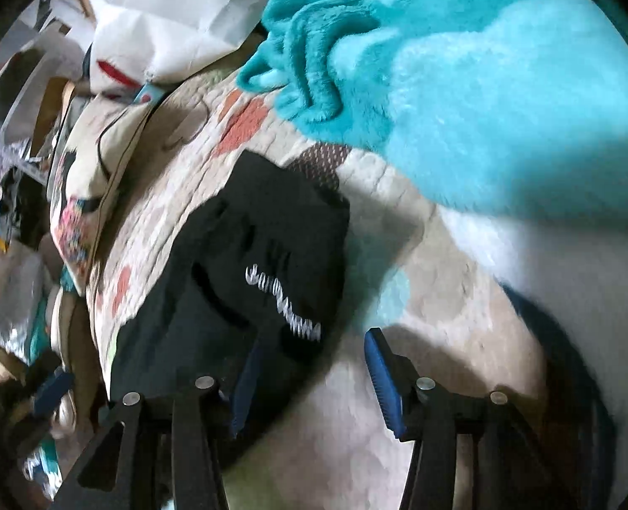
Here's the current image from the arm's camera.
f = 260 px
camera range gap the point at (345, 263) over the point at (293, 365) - 3 cm
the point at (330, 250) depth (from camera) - 13 cm
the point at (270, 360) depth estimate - 13 cm
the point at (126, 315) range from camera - 31 cm
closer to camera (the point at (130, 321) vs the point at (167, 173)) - The point at (130, 321)
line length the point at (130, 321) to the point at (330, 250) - 27 cm
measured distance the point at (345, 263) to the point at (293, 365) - 7 cm
